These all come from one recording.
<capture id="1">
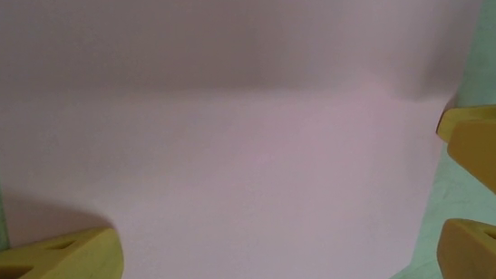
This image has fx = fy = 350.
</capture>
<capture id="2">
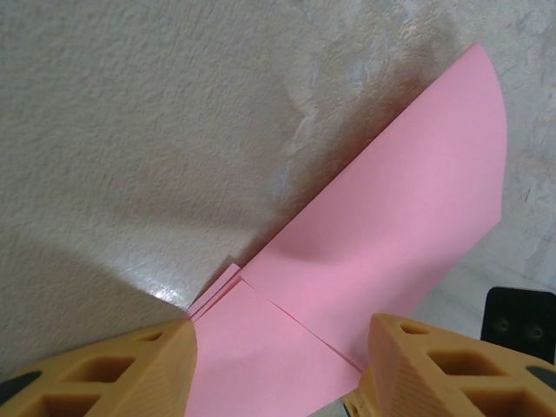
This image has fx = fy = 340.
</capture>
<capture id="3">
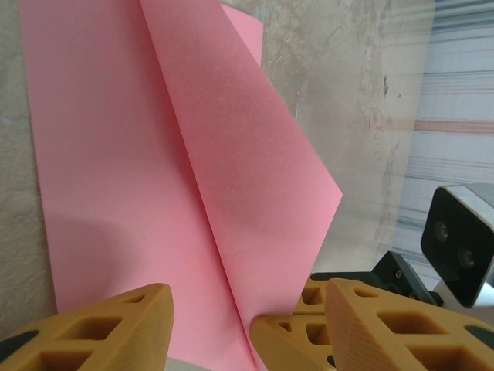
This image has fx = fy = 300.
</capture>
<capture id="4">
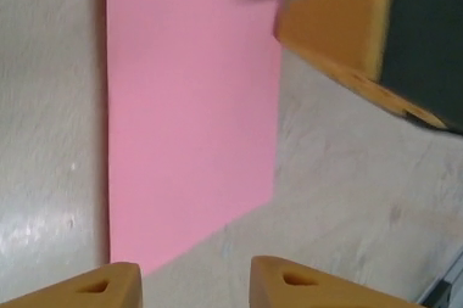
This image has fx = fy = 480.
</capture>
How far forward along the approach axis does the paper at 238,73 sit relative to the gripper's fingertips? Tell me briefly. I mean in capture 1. 0.024 m along the approach axis.
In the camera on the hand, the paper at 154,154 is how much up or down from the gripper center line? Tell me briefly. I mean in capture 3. Approximately 0.035 m up.
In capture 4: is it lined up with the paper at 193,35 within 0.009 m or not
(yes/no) no
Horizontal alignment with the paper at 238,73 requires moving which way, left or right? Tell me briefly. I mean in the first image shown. Left, judging by the image.
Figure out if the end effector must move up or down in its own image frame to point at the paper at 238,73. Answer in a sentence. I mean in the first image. Nudge it up.
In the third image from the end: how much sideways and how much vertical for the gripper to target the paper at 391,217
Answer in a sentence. Translate 0.043 m to the right and 0.012 m up.
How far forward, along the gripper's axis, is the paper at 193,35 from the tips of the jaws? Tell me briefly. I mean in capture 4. Close to 0.093 m.
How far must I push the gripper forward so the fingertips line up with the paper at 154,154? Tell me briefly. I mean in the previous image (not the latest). 0.030 m forward.
